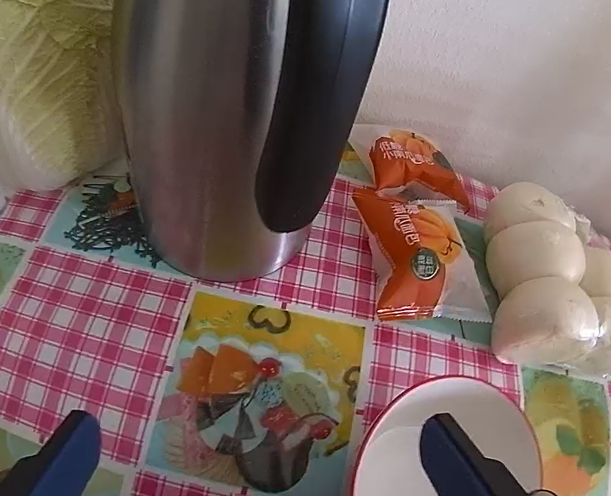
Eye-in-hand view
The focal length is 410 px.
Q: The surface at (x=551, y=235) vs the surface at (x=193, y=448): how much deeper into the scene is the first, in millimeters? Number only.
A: 54
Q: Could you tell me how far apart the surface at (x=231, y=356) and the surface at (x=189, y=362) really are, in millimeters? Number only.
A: 25
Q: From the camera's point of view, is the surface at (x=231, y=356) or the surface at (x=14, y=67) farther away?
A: surface at (x=231, y=356)
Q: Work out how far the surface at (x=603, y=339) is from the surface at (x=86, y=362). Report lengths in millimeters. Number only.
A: 348
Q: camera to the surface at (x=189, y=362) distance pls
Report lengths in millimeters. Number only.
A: 225
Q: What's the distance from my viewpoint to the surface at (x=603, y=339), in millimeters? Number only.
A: 229
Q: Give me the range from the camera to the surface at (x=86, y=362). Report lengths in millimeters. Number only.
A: 209
